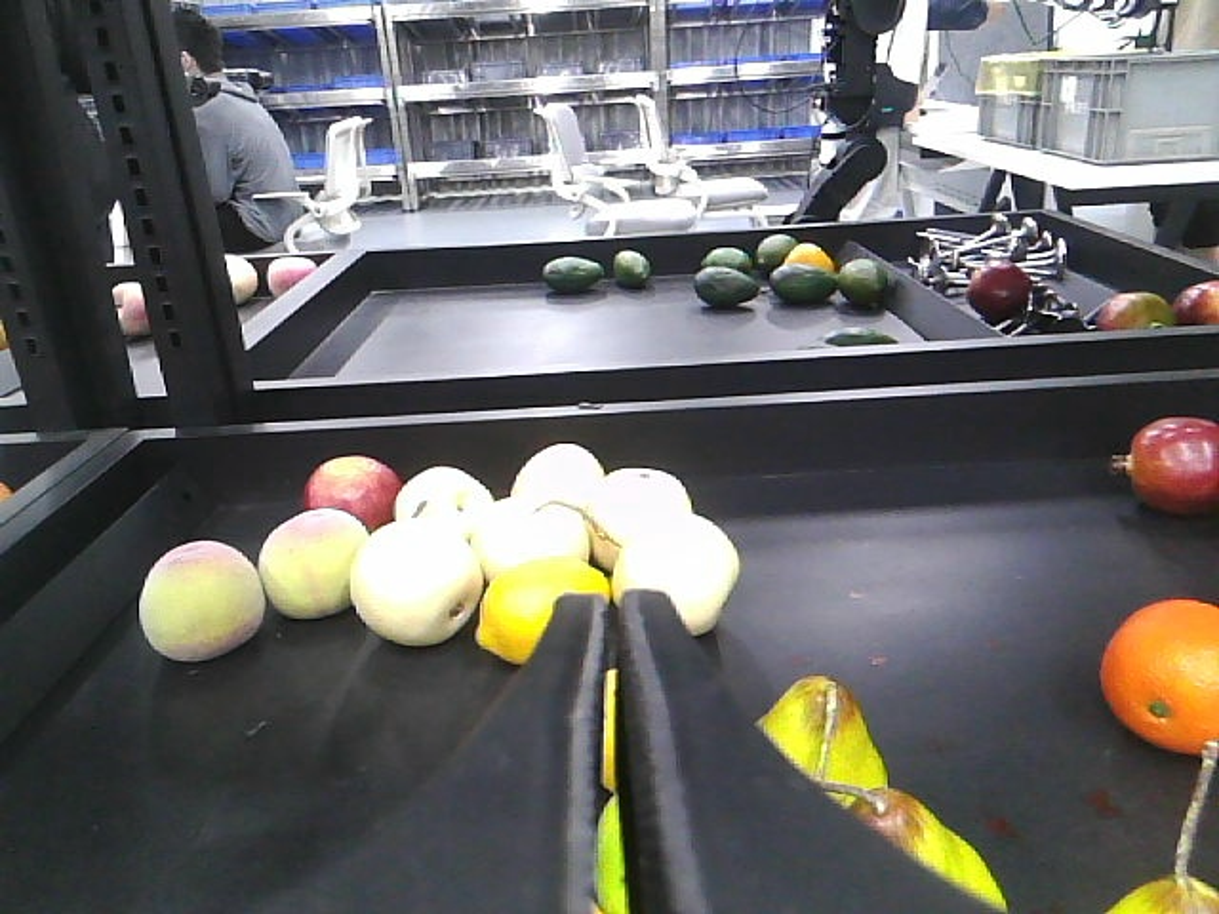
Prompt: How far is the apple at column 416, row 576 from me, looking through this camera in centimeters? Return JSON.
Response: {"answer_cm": 60.5}

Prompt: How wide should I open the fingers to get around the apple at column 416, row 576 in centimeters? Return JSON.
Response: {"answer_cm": 8.3}

